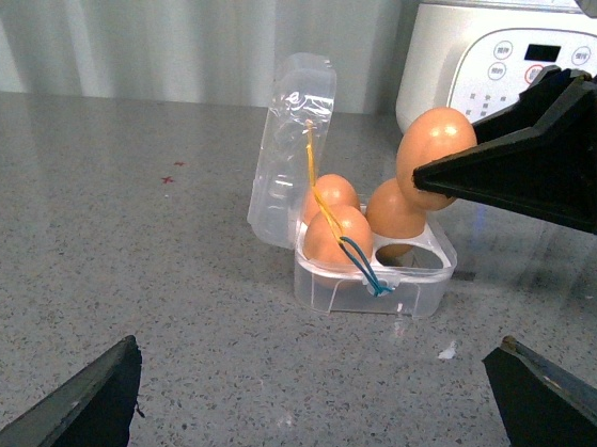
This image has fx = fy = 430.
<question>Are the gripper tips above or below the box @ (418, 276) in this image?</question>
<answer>Below.</answer>
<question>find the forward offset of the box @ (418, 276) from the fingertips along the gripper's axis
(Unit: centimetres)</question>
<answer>13.3cm.</answer>
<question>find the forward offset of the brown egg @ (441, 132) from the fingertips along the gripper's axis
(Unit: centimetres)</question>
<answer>15.6cm.</answer>
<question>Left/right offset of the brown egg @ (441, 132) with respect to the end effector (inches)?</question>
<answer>Right by 3.2in.</answer>
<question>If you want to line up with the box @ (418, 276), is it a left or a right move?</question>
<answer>Right.</answer>
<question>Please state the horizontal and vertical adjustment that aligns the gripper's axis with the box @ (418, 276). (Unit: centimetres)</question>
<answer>Right by 7.4cm, then down by 6.2cm.</answer>
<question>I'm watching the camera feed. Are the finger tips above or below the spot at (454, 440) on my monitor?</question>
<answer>Above.</answer>
